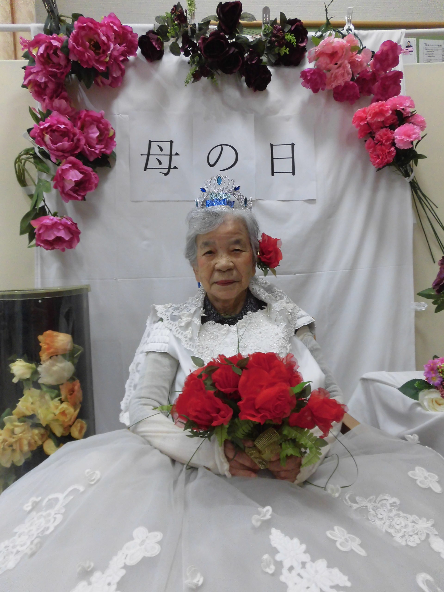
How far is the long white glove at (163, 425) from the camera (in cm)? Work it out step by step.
Opposite edges: (151, 351), (218, 474)
True span: about 31.2 cm
Span in pixels = sqrt((218 - 151)^2 + (474 - 351)^2) = 140 px
Focal length: about 410 px
Depth = focal length * true span / span in pixels = 410 * 31.2 / 140 = 91.4 cm
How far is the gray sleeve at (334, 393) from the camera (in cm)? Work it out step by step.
Opposite edges: (306, 325), (307, 478)
True span: about 34.9 cm
Span in pixels = sqrt((307 - 306)^2 + (478 - 325)^2) = 153 px
Depth = focal length * true span / span in pixels = 410 * 34.9 / 153 = 93.5 cm
